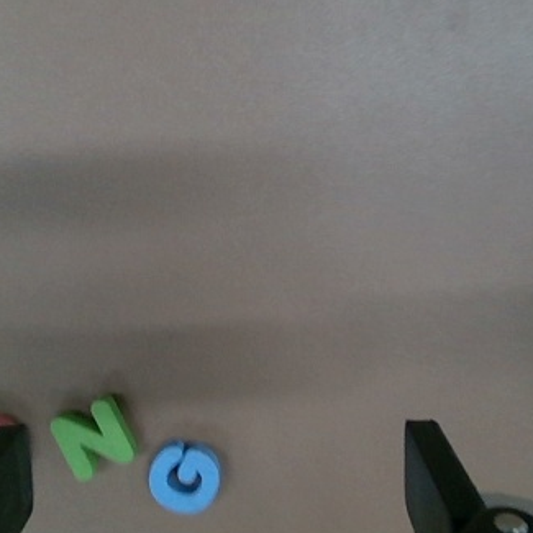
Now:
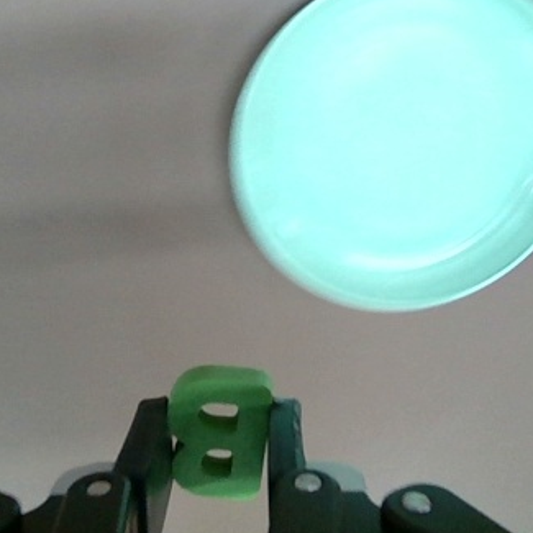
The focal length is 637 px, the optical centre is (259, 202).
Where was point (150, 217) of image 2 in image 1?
[477, 383]
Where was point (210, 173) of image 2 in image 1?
out of view
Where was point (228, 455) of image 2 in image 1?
moved
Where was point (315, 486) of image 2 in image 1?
on the gripper
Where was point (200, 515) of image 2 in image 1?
out of view
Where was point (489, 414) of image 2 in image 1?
out of view
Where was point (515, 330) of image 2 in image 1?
out of view
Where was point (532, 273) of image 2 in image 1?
out of view
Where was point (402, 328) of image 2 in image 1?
out of view
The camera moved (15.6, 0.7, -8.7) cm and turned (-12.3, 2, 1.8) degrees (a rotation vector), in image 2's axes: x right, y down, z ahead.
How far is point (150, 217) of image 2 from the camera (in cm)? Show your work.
Same point in image 1: (477, 383)
Lens distortion: small
Without the rotation = (477, 383) rotated by (12.3, -2, -1.8) degrees = (448, 234)
Disparity in x = 448 - 150 = 298 px
Pixels from centre = 448 - 259 = 189 px
Depth = (focal length · move right - pixels from centre · move ahead) / disparity = (637 · 15.6 - 189 · (-8.7)) / 298 = (9937.2 - (-1644.3)) / 298 = 11581.5 / 298 = 38.9 cm
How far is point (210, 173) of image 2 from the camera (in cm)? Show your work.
Same point in image 1: out of view, so can't triangulate
Depth by eye ≈ 37.8 cm
